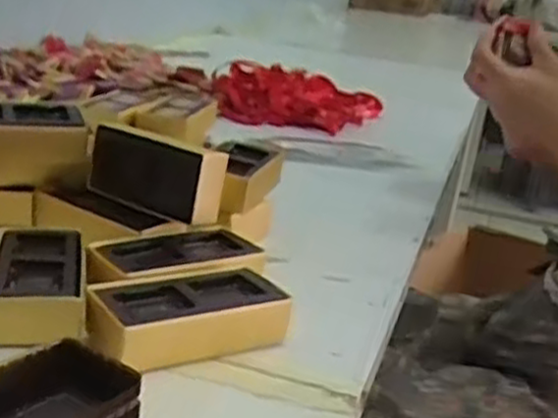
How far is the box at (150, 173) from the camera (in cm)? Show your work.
Edges: (92, 156), (222, 193)
Real size ≈ 10.5 cm
Size in the image = √((222 − 92)² + (193 − 156)²) = 135 px
Focal length ≈ 790 px
Depth = focal length × real size / size in the image = 790 × 10.5 / 135 = 61.4 cm
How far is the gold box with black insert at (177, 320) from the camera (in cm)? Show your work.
Edges: (86, 330), (292, 307)
Real size ≈ 12.7 cm
Size in the image = √((292 − 86)² + (330 − 307)²) = 207 px
Depth = focal length × real size / size in the image = 790 × 12.7 / 207 = 48.5 cm
